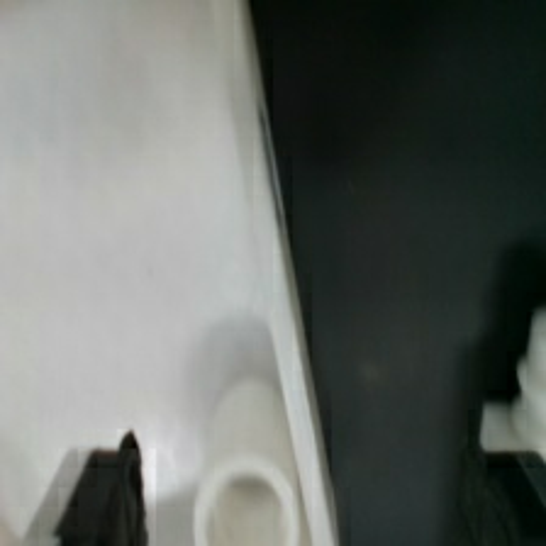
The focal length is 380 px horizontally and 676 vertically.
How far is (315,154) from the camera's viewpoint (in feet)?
0.42

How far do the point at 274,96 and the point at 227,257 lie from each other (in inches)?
1.38

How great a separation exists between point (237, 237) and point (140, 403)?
0.178 feet

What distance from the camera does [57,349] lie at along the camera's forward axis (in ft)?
0.47

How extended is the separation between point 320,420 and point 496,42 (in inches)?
3.72

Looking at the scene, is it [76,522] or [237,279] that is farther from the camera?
[237,279]

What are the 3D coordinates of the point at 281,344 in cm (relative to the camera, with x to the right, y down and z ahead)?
(0.2, 1.6, 14.1)

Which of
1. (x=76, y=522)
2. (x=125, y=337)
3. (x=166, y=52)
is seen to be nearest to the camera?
(x=76, y=522)

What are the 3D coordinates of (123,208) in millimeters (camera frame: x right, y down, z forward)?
(-52, -11, 131)

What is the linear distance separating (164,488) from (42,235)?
0.07 m

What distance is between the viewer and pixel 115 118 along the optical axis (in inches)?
4.89

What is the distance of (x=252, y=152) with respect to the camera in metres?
0.13

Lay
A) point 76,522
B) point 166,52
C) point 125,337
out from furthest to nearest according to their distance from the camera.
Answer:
point 125,337
point 166,52
point 76,522

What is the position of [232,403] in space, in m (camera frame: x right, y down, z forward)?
(-0.016, 0.027, 0.138)

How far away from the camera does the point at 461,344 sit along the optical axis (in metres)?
0.14

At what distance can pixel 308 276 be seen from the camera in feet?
0.45

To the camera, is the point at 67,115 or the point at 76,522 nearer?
the point at 76,522

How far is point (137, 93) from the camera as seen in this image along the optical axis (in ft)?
0.40

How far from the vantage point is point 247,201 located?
0.429ft

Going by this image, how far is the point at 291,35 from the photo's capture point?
12.0cm

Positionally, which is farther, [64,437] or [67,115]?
[64,437]

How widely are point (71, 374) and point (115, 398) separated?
0.054 ft

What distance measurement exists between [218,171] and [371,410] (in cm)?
7.8
